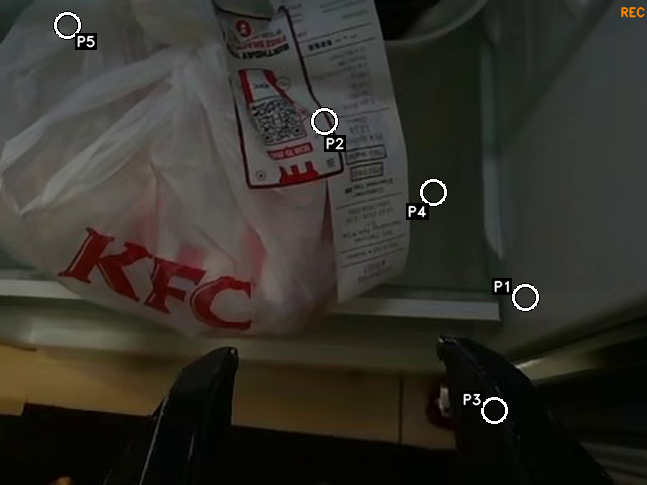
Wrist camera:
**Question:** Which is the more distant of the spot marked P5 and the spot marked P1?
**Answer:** The spot marked P1

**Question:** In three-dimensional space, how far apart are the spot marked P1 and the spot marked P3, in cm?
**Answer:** About 29.0 cm

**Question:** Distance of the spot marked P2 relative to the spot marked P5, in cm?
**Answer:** About 13.8 cm

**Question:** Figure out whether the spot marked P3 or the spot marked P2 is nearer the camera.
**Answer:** The spot marked P3

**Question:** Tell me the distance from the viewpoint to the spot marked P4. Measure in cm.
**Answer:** About 42.8 cm

